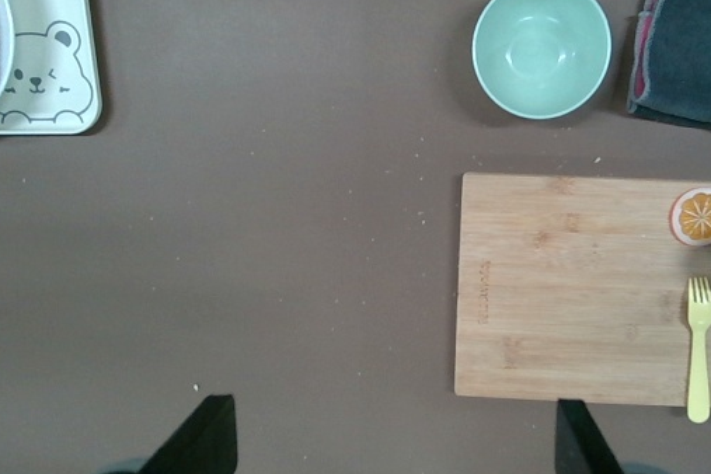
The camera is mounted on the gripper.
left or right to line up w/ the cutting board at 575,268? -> Right
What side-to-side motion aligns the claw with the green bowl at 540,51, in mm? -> Right 111mm
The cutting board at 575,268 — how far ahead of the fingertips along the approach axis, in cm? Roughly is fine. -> 38cm
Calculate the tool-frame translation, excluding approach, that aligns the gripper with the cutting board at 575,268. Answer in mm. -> Right 153mm, then down 39mm
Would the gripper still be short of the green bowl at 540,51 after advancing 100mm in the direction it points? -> Yes
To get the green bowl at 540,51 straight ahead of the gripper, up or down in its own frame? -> Up
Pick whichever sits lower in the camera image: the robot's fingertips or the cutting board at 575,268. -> The robot's fingertips
